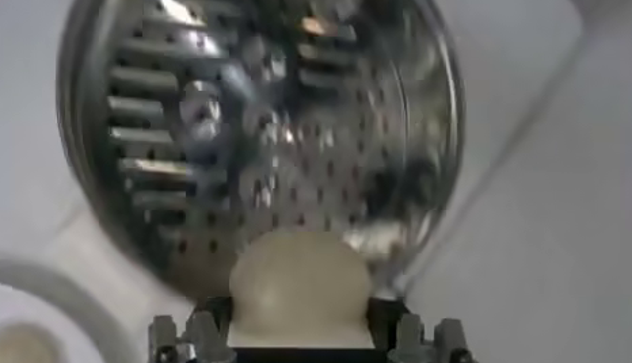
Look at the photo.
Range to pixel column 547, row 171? 68.9 cm
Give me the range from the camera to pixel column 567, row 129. 71.2 cm
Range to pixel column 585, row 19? 73.1 cm
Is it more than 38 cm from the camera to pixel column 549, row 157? Yep
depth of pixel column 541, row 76 69.1 cm
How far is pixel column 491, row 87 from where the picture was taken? 65.4 cm
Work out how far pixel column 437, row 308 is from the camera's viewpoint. 59.4 cm
